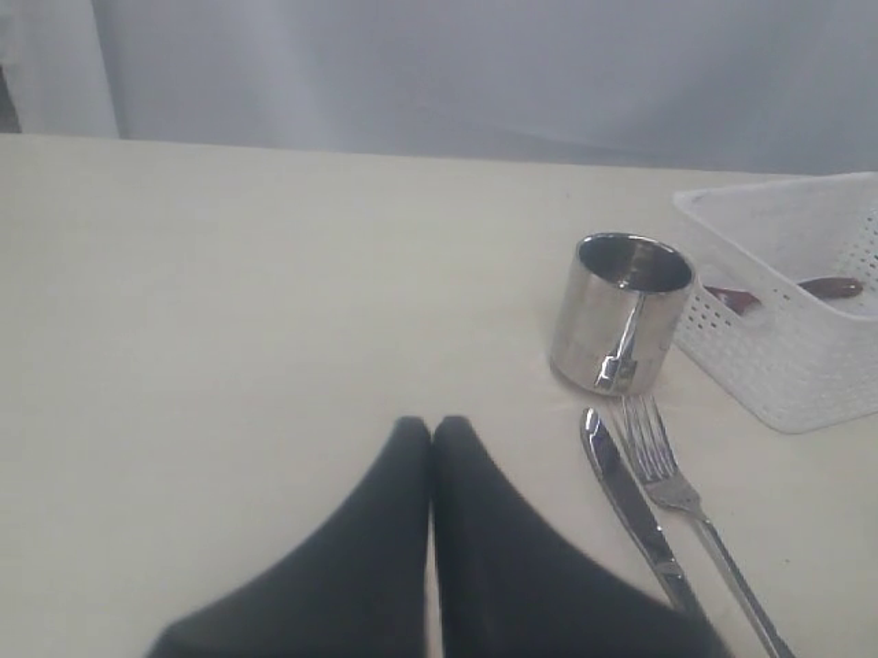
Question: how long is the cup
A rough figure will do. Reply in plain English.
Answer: About 99 millimeters, I think.

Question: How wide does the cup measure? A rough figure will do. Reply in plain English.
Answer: Something like 63 millimeters.

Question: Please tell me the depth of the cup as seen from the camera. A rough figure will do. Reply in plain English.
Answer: Looks like 423 millimeters.

